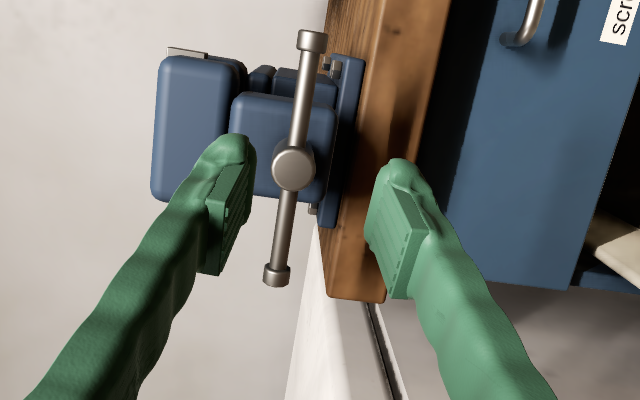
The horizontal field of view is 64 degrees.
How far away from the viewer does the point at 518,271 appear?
1.378 ft

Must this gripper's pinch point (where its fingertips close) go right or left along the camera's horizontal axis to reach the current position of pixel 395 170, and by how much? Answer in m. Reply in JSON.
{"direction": "right", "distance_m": 0.027}

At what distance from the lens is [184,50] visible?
0.316 meters

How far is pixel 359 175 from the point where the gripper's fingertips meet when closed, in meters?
0.172

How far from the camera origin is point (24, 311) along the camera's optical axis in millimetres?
1039

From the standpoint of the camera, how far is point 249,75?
344 millimetres

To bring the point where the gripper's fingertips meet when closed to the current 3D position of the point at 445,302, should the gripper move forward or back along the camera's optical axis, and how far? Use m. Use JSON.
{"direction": "back", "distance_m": 0.051}

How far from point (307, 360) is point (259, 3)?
23.61 inches

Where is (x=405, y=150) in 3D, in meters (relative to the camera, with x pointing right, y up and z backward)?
(0.057, 0.033, -0.342)

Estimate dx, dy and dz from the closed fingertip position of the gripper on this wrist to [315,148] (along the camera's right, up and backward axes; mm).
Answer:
(0, 27, -123)

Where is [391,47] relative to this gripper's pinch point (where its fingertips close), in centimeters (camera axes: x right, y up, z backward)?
(4.8, 9.3, -14.5)

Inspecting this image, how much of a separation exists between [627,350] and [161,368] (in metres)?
0.876

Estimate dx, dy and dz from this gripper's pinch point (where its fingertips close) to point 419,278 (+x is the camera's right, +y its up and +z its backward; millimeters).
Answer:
(31, -25, 32)

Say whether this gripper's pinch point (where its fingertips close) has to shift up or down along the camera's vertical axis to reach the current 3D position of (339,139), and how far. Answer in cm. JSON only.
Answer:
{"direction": "up", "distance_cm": 3.8}

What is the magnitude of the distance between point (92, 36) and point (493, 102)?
0.765 meters

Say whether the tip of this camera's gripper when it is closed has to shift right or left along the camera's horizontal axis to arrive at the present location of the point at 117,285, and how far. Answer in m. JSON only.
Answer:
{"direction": "left", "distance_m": 0.038}

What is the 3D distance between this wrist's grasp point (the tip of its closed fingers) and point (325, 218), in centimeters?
18.8

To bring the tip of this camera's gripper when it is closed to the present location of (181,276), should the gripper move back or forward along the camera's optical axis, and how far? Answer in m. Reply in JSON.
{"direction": "back", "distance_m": 0.055}

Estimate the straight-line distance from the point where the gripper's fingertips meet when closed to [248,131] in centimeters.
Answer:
13.0

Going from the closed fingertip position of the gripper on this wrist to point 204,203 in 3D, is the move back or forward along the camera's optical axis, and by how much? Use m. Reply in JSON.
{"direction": "back", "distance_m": 0.041}
